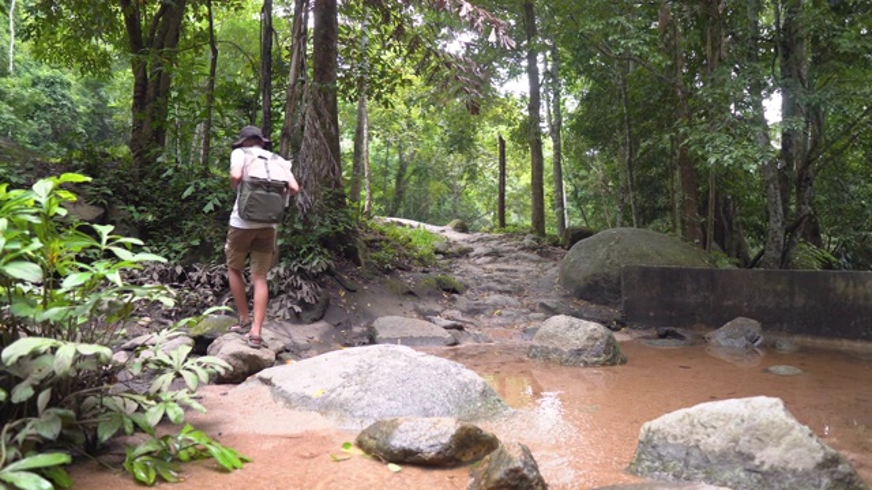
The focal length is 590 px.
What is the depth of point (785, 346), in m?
6.301
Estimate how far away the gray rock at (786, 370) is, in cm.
521.1
